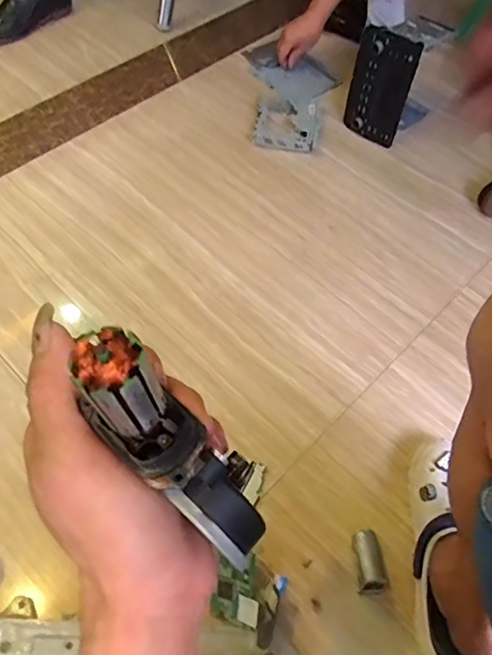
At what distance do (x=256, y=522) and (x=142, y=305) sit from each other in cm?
69.9

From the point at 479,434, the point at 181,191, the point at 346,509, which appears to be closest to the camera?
the point at 479,434

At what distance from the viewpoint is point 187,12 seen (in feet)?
4.42

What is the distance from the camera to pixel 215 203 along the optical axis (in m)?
0.98

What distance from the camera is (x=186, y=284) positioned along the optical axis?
898 mm

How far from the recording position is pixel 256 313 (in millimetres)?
873

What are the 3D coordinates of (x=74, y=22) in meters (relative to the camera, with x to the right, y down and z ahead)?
(-0.417, -0.743, 1.276)

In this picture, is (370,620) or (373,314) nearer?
(370,620)

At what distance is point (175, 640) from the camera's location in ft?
0.67

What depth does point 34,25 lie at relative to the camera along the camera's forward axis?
1.23 m

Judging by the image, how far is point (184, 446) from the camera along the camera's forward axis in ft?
0.65

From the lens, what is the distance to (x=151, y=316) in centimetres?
86.9

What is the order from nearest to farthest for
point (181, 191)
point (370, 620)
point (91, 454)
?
point (91, 454), point (370, 620), point (181, 191)

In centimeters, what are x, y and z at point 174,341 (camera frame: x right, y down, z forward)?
(-11.5, 2.3, 84.2)

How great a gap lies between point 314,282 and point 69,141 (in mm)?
586

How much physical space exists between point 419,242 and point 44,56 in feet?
3.11

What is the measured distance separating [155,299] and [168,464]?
705 millimetres

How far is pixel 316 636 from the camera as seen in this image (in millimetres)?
627

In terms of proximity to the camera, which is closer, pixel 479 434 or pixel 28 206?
pixel 479 434

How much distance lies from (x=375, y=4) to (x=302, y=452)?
1032mm

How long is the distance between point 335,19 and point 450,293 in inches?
29.27

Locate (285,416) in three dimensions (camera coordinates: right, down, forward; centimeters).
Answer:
(5.9, 13.3, 78.4)

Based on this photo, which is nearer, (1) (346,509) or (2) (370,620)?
(2) (370,620)
